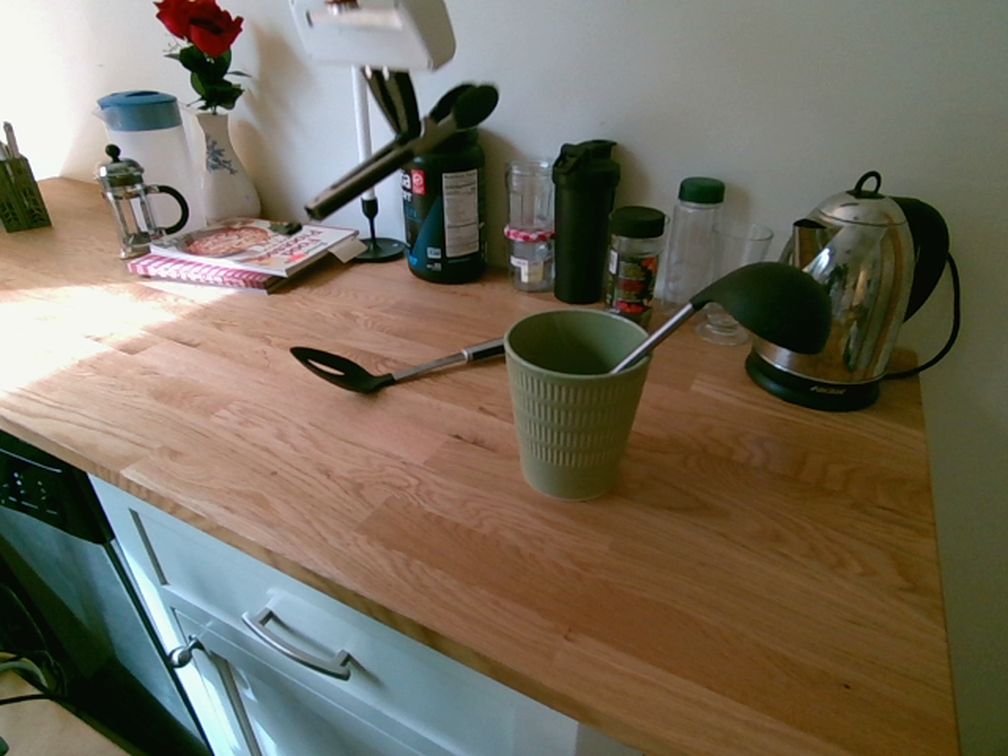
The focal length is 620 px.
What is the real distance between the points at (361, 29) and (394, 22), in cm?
5.0
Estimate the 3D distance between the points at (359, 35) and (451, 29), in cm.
10.0
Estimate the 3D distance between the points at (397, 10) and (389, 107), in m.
0.134
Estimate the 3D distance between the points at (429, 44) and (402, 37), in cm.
3.1
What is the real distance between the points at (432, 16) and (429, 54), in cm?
3.1
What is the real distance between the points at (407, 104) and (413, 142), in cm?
4.3
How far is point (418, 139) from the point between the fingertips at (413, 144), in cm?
1.0
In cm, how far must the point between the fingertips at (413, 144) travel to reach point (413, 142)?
1.1
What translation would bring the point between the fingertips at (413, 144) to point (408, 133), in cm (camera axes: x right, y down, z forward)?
-0.2, -0.3, -2.3
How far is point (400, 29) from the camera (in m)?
0.565
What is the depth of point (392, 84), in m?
0.637
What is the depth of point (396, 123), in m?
0.681
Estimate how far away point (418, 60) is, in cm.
57.8
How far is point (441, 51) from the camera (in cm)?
57.0
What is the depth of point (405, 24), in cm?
55.3
